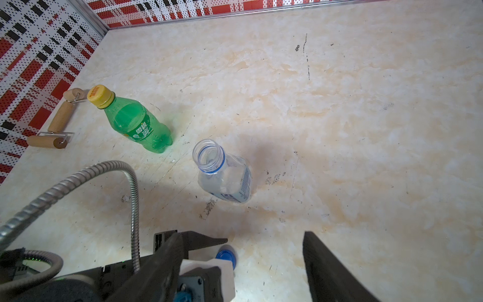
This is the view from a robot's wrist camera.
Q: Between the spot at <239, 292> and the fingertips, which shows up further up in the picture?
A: The fingertips.
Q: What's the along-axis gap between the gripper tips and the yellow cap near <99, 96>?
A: 19.2 cm.
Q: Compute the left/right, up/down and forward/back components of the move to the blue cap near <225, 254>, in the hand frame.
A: Left: 3.0 cm / down: 17.3 cm / forward: 10.8 cm.
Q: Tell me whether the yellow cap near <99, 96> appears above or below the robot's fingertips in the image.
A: Above.
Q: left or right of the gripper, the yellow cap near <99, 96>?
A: Left.
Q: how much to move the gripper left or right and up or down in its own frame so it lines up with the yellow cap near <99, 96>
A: Left: 21.5 cm / up: 4.1 cm.
